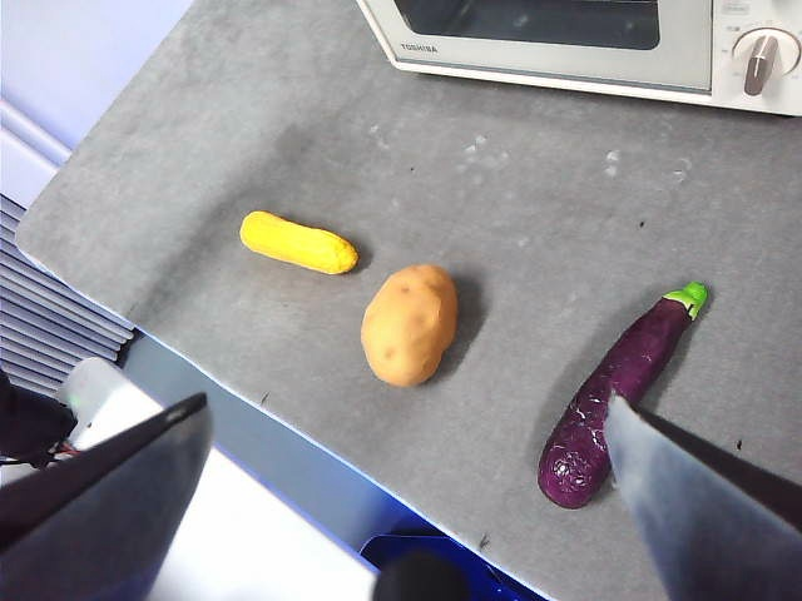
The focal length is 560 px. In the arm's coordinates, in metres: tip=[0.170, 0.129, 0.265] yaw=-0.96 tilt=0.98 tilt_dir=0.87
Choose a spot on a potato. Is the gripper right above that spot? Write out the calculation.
Potato: pixel (407, 323)
Where the gripper would land: (558, 556)
Offset right in the picture ≈ -0.074 m
Offset up in the picture ≈ 0.141 m
Picture right, in the arm's axes = (cos(yaw), sin(yaw)) = (cos(-0.96), sin(-0.96)) = (0.574, -0.819)
Picture up, in the arm's axes = (-sin(yaw), cos(yaw)) = (0.819, 0.574)
Move = offset right × picture right + offset up × picture up = -0.074 × (0.574, -0.819) + 0.141 × (0.819, 0.574) = (0.073, 0.142) m
New position = tip + move = (0.170, 0.129) + (0.073, 0.142) = (0.243, 0.271) m
Length of the move = √(0.073² + 0.142²) = 0.160 m
Lined up (within 0.02 m)? 0.160 ≥ 0.02, so no
